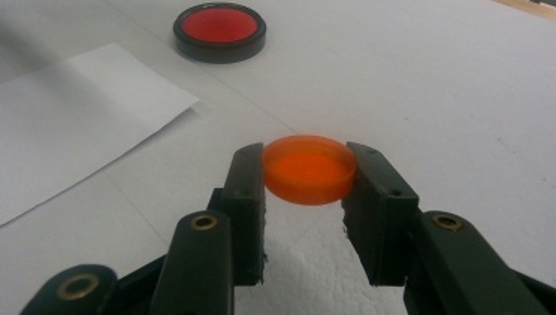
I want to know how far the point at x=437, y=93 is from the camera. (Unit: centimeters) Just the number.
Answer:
22.1
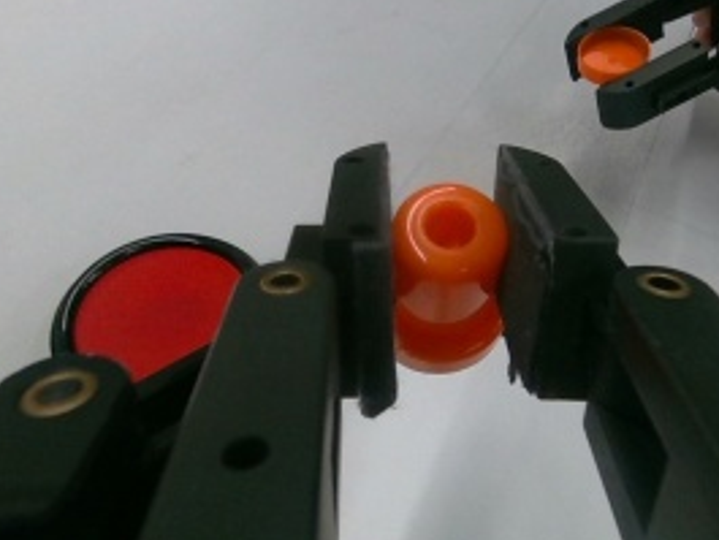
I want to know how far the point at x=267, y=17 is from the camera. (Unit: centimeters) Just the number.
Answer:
33.1
